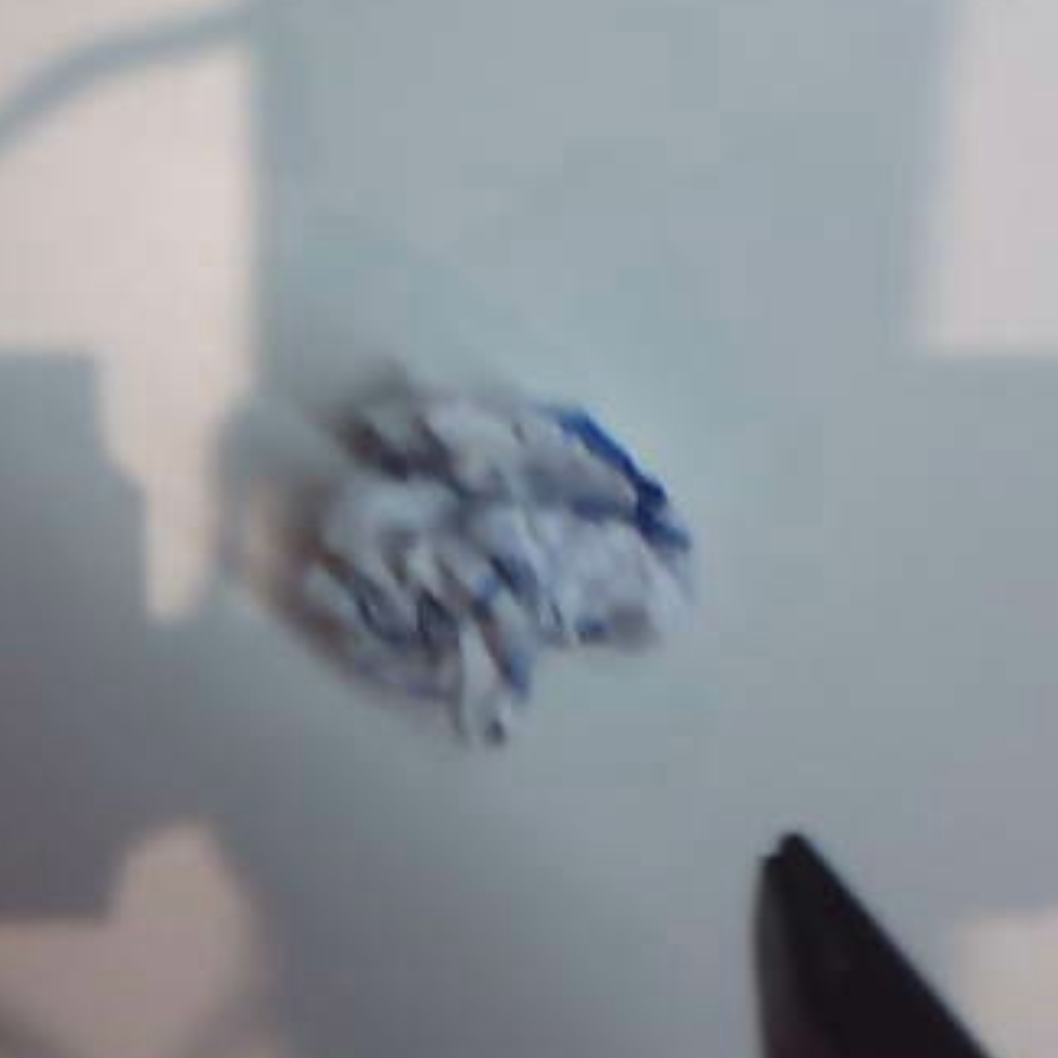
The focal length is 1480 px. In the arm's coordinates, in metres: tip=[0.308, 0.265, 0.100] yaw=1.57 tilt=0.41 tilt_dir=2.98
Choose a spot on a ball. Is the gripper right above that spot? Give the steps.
Ball: at (480, 545)
Where the gripper would land: (360, 599)
Offset right in the image ≈ 0.012 m
Offset up in the image ≈ 0.006 m
Image right, in the arm's axes = (cos(yaw), sin(yaw)) = (cos(1.57), sin(1.57)) = (0.001, 1.000)
Image up, in the arm's axes = (-sin(yaw), cos(yaw)) = (-1.000, 0.001)
Move = offset right × image right + offset up × image up = 0.012 × (0.001, 1.000) + 0.006 × (-1.000, 0.001) = (-0.006, 0.012) m
New position = tip + move = (0.308, 0.265) + (-0.006, 0.012) = (0.302, 0.277) m
Distance to move = √((-0.006)² + 0.012²) = 0.013 m
Lined up (within 0.02 m)? 0.013 < 0.02, so yes
